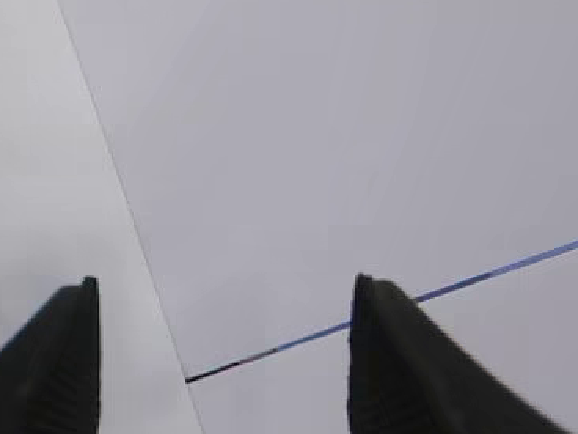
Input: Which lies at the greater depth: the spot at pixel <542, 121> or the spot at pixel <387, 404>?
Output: The spot at pixel <542, 121>
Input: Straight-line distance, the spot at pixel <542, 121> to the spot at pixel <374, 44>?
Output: 11.8 cm
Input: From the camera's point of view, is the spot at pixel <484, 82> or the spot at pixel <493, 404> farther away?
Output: The spot at pixel <484, 82>
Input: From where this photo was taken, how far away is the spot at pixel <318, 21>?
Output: 52.8 cm
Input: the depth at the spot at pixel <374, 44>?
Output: 50.9 cm
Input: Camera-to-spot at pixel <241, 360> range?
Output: 57.0 cm
